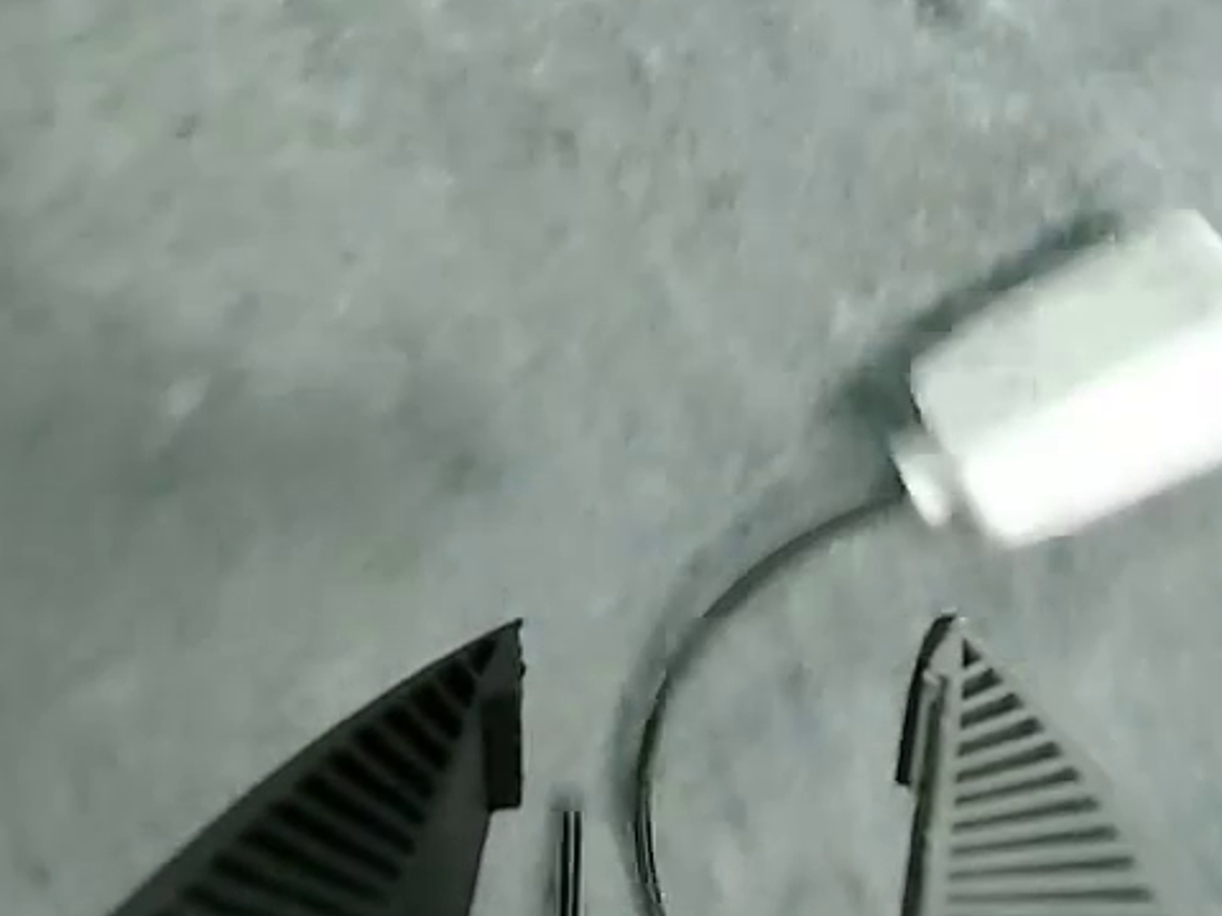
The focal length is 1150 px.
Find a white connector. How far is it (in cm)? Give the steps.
Location: (1108, 381)
Endpoints: (1037, 281), (1144, 496)
Size in pixels = sqrt((1144 - 1037)^2 + (496 - 281)^2) = 240 px
Actual size: about 3.8 cm
Depth = focal length * actual size / size in pixels = 1150 * 3.8 / 240 = 18.2 cm
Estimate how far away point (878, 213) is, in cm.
19.0
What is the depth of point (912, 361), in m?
0.19
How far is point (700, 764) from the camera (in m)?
0.21
